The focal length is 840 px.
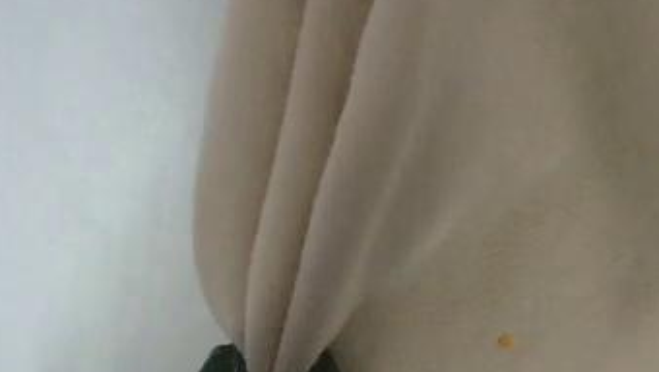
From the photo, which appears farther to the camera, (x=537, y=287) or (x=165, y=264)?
(x=165, y=264)

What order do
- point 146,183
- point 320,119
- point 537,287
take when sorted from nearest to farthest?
point 320,119, point 537,287, point 146,183

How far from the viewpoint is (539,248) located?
160 millimetres

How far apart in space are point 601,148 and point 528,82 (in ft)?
0.07

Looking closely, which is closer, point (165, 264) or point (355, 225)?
point (355, 225)

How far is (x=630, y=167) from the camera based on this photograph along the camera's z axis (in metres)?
0.16

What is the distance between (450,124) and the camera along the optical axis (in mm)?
146

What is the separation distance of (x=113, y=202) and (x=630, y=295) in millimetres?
117

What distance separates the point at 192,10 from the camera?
0.600 ft

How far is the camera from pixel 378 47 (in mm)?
136

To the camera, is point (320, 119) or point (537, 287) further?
point (537, 287)

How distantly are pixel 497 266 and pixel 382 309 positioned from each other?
0.078 ft

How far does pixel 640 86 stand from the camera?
15.4 cm

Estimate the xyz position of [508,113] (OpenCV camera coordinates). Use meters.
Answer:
(0.031, -0.012, 0.149)

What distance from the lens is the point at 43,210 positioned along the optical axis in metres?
0.20

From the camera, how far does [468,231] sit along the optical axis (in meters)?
0.15

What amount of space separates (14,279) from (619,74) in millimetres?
149

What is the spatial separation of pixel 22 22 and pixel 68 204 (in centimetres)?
4.3

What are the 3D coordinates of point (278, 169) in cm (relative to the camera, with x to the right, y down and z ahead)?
(-0.9, -0.3, 14.1)

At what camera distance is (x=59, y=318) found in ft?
0.69

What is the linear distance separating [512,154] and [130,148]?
89 millimetres

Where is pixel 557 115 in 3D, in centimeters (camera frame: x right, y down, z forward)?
(4.0, -1.2, 15.2)

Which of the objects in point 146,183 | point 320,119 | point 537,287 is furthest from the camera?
point 146,183
